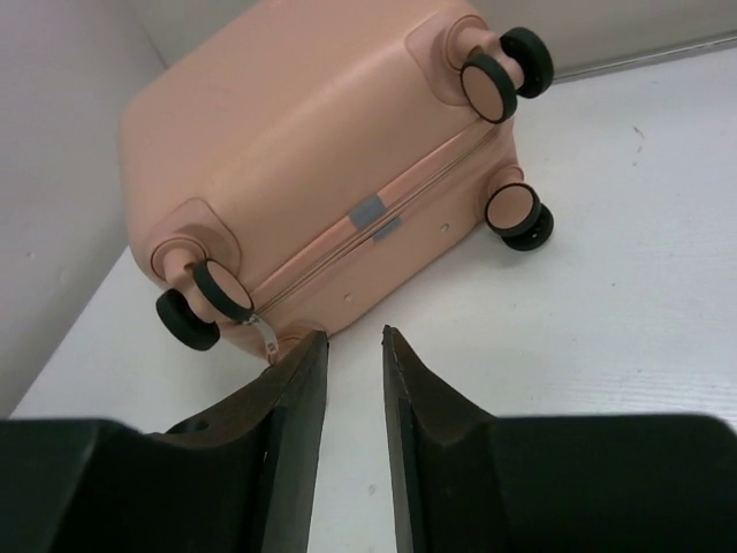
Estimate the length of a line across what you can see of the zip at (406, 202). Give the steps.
Actual size ≈ 26.8 cm
Edges: (262, 312), (498, 132)
Apparent size = √((498 − 262)² + (312 − 132)²) = 297 px
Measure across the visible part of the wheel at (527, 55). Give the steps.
Actual size ≈ 5.0 cm
Edges: (518, 28), (540, 93)
Apparent size = √((540 − 518)² + (93 − 28)²) = 69 px
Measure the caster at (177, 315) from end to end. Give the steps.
Actual size ≈ 5.1 cm
Edges: (159, 299), (212, 345)
Apparent size = √((212 − 159)² + (345 − 299)²) = 70 px
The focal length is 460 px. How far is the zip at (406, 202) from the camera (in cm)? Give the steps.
Depth = focal length × actual size / apparent size = 460 × 26.8 / 297 = 41.5 cm
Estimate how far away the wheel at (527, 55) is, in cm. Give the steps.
Depth = focal length × actual size / apparent size = 460 × 5.0 / 69 = 33.3 cm
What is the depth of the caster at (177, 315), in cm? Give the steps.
Depth = focal length × actual size / apparent size = 460 × 5.1 / 70 = 33.5 cm
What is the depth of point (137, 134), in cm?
48.7
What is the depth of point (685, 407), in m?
0.327
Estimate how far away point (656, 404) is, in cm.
33.6
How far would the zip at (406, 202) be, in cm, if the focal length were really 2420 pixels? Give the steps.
Depth = focal length × actual size / apparent size = 2420 × 26.8 / 297 = 218.4 cm
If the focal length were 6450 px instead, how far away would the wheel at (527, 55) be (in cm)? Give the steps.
Depth = focal length × actual size / apparent size = 6450 × 5.0 / 69 = 467.4 cm
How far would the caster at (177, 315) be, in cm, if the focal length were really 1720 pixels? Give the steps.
Depth = focal length × actual size / apparent size = 1720 × 5.1 / 70 = 125.3 cm
